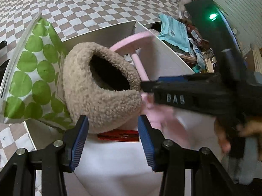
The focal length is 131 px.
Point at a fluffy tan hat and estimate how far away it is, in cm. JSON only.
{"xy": [96, 92], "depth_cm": 14.5}
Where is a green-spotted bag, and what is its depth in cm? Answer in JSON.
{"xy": [30, 76], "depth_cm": 11.0}
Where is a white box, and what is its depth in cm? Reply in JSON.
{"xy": [113, 173], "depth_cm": 20.1}
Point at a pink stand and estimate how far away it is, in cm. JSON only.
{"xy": [134, 41], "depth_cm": 21.7}
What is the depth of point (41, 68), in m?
0.124
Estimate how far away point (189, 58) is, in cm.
32.0
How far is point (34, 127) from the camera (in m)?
0.140
